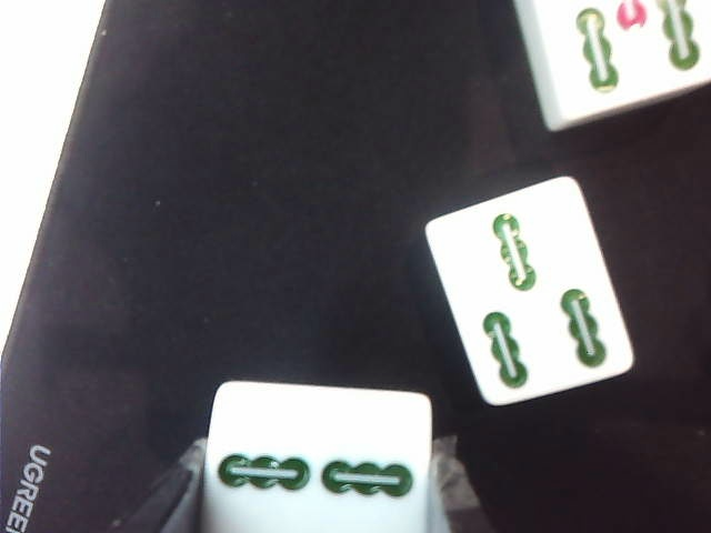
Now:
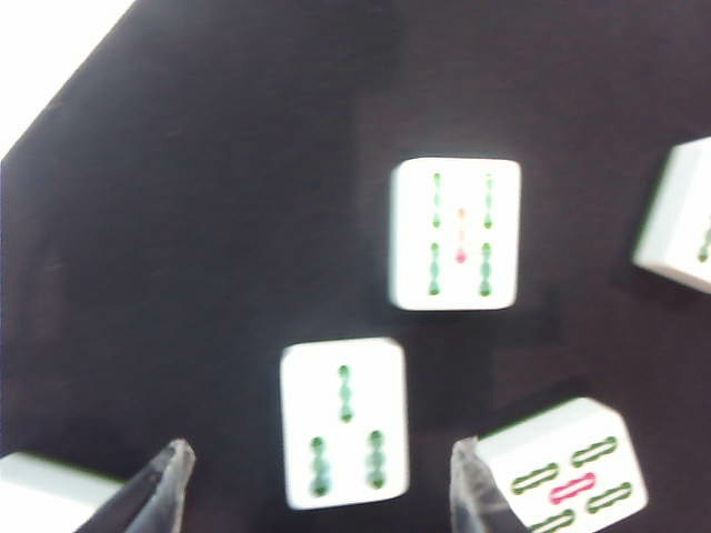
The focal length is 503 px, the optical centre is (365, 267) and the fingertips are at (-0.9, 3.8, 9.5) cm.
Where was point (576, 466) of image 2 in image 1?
out of view
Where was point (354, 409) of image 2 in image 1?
[534, 269]
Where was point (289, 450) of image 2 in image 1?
[463, 336]
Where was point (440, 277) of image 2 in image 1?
[610, 55]
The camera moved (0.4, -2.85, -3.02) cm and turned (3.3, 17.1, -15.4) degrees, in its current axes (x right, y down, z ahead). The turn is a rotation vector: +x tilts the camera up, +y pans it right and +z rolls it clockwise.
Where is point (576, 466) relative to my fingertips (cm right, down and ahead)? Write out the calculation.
Same point in image 1: out of view, so can't triangulate
Estimated depth ≈ 15.3 cm
Right of the camera = (x - centre x) * depth / focal length = (576 - 365) * 15.3 / 503 = 6.4 cm
Down from the camera = (y - centre y) * depth / focal length = (466 - 267) * 15.3 / 503 = 6.1 cm
From the fingertips = (right, down, depth) - fingertips = (6.4, 6.1, 15.3) - (-0.9, 3.8, 9.5) = (7.3, 2.3, 5.8) cm
Would closing now pinch that exact spot? no
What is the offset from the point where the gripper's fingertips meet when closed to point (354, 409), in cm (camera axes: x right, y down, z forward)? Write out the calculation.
Same point in image 1: (534, 269)
Lens distortion: small
Without the rotation = (534, 269) rotated by (-3.3, -17.1, 15.4) degrees = (370, 320)
Parallax in y = 320 - 409 = -89 px
Pixels from centre = 320 - 267 = 53 px
Depth = (focal length * move down - pixels from centre * move ahead) / parallax = (503 * (-2.85) - 53 * (-3.02)) / (-89) = (-1433.55 - (-160.06)) / (-89) = -1273.49 / (-89) = 14.3 cm
Right of the camera = (x - centre x) * depth / focal length = (354 - 365) * 14.3 / 503 = -0.3 cm
Down from the camera = (y - centre y) * depth / focal length = (409 - 267) * 14.3 / 503 = 4.0 cm
From the fingertips = (right, down, depth) - fingertips = (-0.3, 4.0, 14.3) - (-0.9, 3.8, 9.5) = (0.6, 0.2, 4.8) cm
Would closing now pinch that exact spot? no
